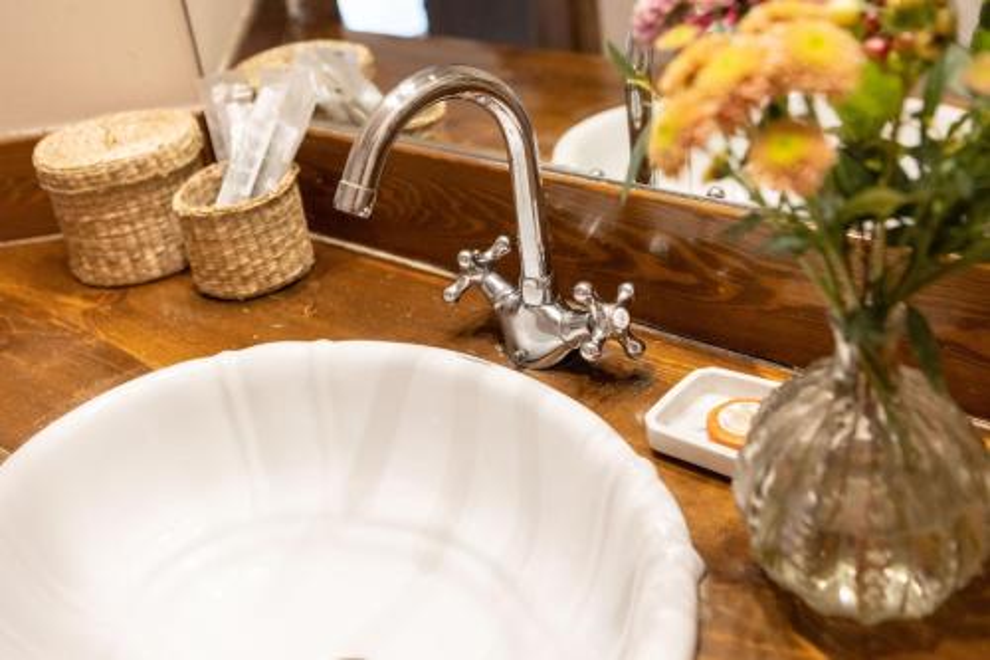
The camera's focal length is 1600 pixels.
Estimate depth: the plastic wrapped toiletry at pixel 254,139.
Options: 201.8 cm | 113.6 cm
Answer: 113.6 cm
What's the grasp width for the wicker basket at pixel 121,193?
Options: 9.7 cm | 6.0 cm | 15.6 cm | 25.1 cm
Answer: 9.7 cm
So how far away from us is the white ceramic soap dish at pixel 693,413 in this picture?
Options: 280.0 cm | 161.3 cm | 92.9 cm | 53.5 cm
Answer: 92.9 cm
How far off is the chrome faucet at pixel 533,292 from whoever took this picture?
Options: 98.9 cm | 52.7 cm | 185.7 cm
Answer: 98.9 cm
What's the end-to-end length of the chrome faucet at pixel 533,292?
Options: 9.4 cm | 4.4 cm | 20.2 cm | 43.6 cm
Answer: 20.2 cm
